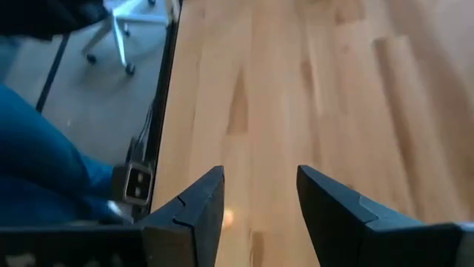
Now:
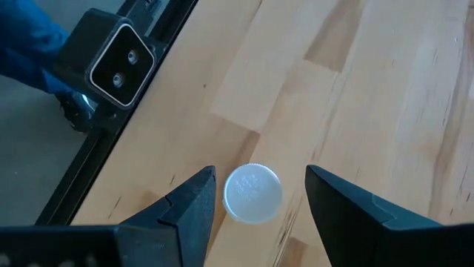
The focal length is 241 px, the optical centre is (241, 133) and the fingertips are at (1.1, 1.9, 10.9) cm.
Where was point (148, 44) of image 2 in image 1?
[145, 165]
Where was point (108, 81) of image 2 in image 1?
[133, 193]
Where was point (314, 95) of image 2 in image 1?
[238, 152]
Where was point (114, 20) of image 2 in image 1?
[127, 164]
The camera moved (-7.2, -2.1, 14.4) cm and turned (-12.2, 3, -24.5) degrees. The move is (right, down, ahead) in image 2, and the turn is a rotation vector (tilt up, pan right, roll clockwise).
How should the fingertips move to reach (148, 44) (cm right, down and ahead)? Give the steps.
In image 1: (145, 165)
Lens distortion: small, but there's too little parallax to triangulate reliably
Depth ≈ 18.3 cm
Right of the camera = (x - centre x) * depth / focal length = (148 - 241) * 18.3 / 241 = -7.1 cm
Down from the camera = (y - centre y) * depth / focal length = (44 - 133) * 18.3 / 241 = -6.8 cm
Offset = (right, down, depth) - fingertips = (-7.1, -6.8, 18.3) - (1.1, 1.9, 10.9) = (-8.2, -8.7, 7.4) cm
Between the fingers? no
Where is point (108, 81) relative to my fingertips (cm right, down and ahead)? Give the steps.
In image 1: (133, 193)
Lens distortion: small
With the camera's turn undone = (133, 193) rotated by (12.2, -3, 24.5) degrees = (114, 90)
Disparity in y = 90 - 81 = 9 px, too small to triangulate
Depth ≈ 14.3 cm
Right of the camera = (x - centre x) * depth / focal length = (108 - 241) * 14.3 / 241 = -7.9 cm
Down from the camera = (y - centre y) * depth / focal length = (81 - 133) * 14.3 / 241 = -3.1 cm
Offset = (right, down, depth) - fingertips = (-7.9, -3.1, 14.3) - (1.1, 1.9, 10.9) = (-9.0, -5.0, 3.4) cm
Between the fingers? no
